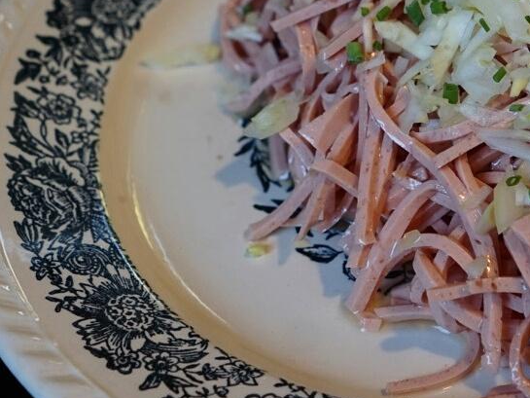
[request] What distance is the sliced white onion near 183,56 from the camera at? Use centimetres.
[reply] Around 41.7 centimetres
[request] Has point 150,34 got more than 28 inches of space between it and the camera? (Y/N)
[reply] N
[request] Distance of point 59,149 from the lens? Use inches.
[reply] Around 15.1 inches
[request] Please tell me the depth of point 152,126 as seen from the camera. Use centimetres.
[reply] Around 40.2 centimetres
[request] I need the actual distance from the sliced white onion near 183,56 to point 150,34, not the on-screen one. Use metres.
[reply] Around 0.013 metres
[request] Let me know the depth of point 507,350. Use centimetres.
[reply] Around 34.3 centimetres
